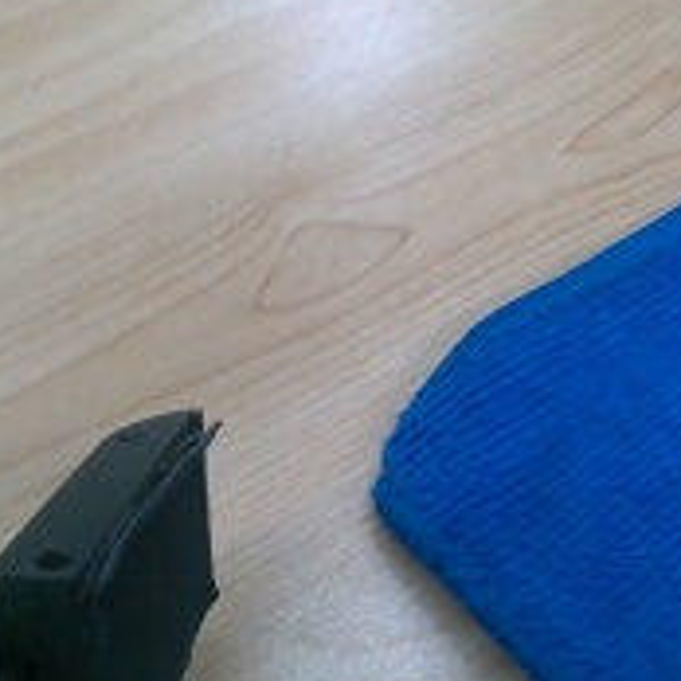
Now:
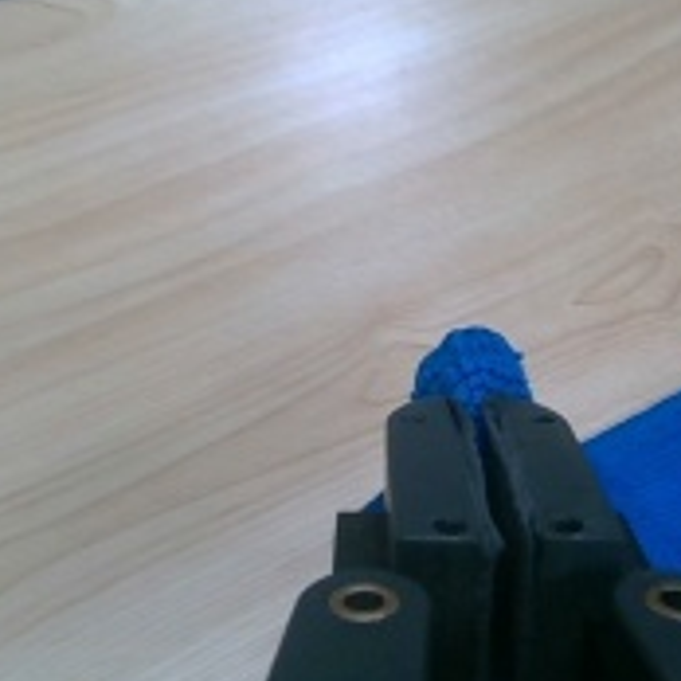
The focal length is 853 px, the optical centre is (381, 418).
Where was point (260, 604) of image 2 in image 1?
hidden
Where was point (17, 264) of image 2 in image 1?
out of view
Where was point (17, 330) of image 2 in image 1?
out of view
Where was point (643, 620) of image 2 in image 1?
on the gripper
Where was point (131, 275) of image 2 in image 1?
out of view
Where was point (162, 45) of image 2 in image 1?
out of view
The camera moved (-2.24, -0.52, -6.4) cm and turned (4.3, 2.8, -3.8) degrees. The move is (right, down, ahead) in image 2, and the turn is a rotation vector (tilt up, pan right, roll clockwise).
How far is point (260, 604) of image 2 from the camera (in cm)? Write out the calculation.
Same point in image 1: hidden, so can't triangulate
Estimated depth ~ 17.8 cm
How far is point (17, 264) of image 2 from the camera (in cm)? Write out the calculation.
Same point in image 1: out of view, so can't triangulate
Estimated depth ~ 21.7 cm
